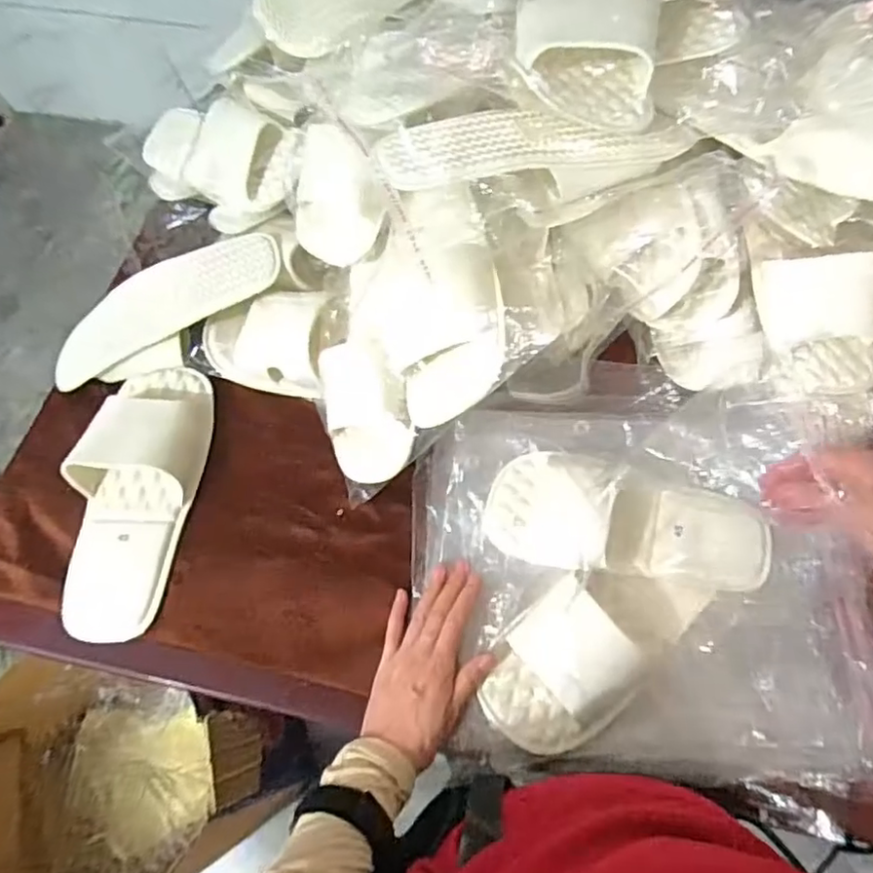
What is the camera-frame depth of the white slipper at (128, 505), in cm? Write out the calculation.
Edge pixels: (167, 368), (77, 640)
True size across the view ≈ 27.7 cm
Apparent size = sqrt((167 - 77)^2 + (640 - 368)^2) = 287 px
Focal length ≈ 600 px
Distance = focal length * true size / apparent size = 600 * 27.7 / 287 = 57.9 cm
